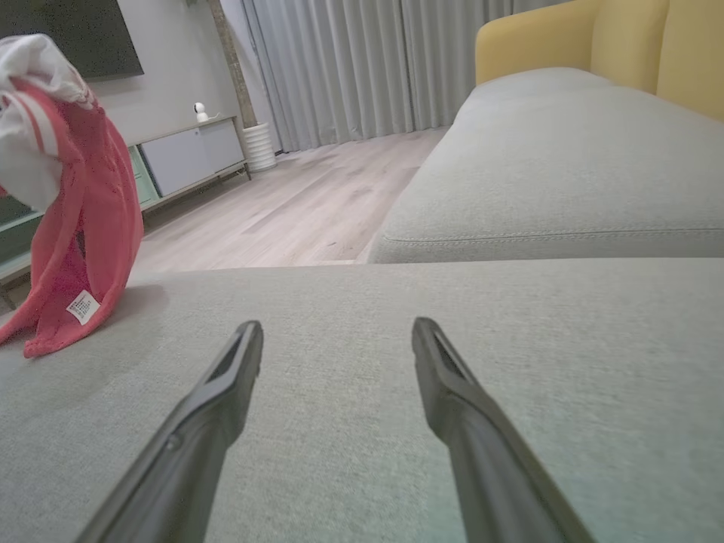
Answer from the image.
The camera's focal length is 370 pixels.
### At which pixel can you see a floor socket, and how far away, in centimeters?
I can't find the floor socket in this picture.

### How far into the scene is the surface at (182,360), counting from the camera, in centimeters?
approx. 25.4cm

